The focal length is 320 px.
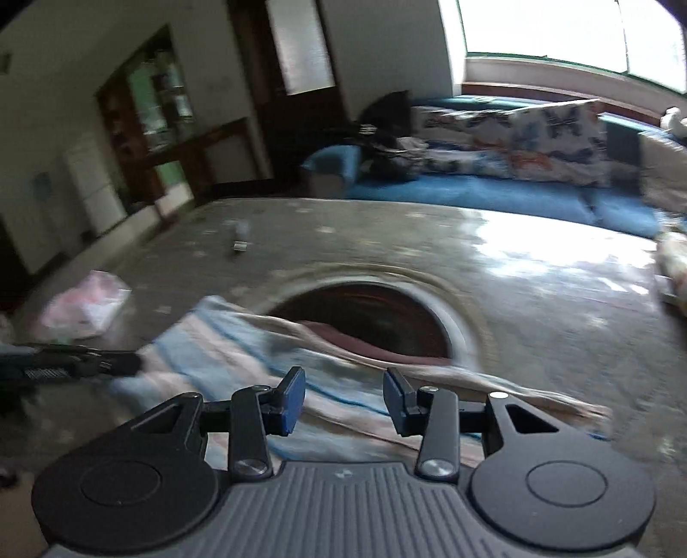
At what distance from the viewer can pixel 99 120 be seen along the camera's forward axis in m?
2.998

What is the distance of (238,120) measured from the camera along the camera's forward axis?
2359 mm

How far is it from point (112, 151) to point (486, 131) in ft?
15.516

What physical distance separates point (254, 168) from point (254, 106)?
592 millimetres

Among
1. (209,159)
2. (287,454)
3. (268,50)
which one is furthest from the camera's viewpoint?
(209,159)

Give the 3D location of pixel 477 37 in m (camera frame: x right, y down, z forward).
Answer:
(1.062, -2.051, 1.725)

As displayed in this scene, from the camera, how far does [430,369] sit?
255 mm

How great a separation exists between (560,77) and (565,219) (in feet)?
5.100

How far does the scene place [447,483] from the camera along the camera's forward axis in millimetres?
53

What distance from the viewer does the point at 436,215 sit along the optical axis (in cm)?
49.0

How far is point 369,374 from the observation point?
26.8 cm

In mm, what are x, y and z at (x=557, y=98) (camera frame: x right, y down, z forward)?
(1413, -1311, 1432)

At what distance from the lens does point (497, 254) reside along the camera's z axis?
0.382 metres

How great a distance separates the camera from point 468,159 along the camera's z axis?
4.725 feet

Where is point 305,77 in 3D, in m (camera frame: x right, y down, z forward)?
(-0.343, -1.951, 2.340)

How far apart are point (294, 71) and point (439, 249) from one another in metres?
2.722

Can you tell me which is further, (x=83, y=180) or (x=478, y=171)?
(x=83, y=180)

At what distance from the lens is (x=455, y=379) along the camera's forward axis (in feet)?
0.773

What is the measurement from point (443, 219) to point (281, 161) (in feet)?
8.303

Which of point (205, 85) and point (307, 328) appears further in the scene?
point (205, 85)

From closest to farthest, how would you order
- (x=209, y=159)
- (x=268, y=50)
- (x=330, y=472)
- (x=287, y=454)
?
(x=330, y=472) → (x=287, y=454) → (x=268, y=50) → (x=209, y=159)

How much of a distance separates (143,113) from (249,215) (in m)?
4.086

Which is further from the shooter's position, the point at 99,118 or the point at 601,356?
the point at 99,118
